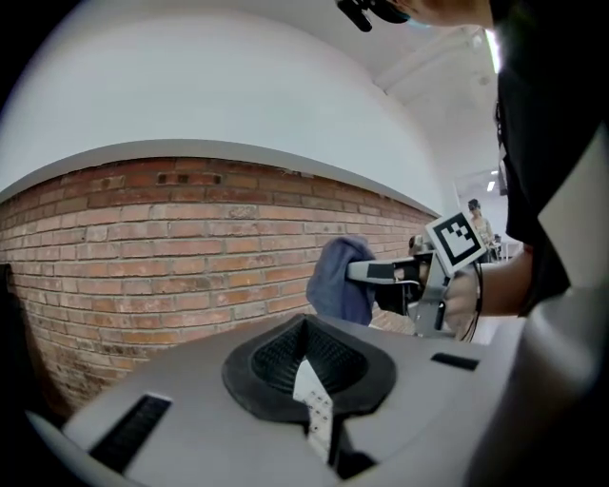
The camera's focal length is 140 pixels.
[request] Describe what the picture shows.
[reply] In a fisheye view, a person holds a gripper device with a square black-and-white marker, which is pinching a bunched blue cloth near a wall with bricks below and white above.
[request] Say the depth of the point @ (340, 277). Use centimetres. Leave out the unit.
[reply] 21
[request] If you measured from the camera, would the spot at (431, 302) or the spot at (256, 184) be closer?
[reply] spot at (431, 302)
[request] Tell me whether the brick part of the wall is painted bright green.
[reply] No, the bricks are reddish-brown and tan.
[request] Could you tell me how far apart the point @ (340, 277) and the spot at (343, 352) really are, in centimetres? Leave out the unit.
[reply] 15
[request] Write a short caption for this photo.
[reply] Gripper holding blue fabric by a brick wall
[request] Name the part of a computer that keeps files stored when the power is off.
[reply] The storage drive, such as an SSD
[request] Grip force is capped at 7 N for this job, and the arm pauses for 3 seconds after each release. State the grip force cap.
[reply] 7 N
